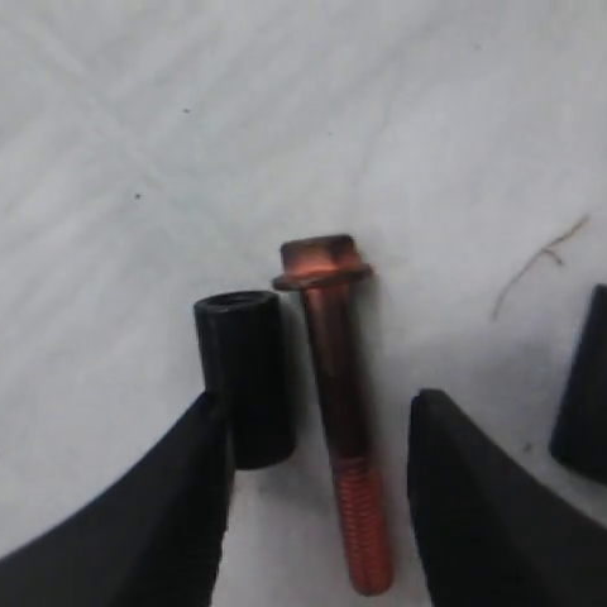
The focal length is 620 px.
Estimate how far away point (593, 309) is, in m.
0.119
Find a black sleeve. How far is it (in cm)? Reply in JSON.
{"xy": [247, 377], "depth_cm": 12.2}
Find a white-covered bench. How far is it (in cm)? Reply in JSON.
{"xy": [57, 152], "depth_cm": 15.2}
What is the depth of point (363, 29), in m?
0.135
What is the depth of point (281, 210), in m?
0.140
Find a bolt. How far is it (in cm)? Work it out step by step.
Pixel: (340, 419)
Edges: (312, 238), (393, 549)
Apparent span = √((393 − 312)² + (549 − 238)²) = 321 px
True span ≈ 7.0 cm
Distance from the camera = focal length × true span / apparent span = 620 × 7.0 / 321 = 13.5 cm
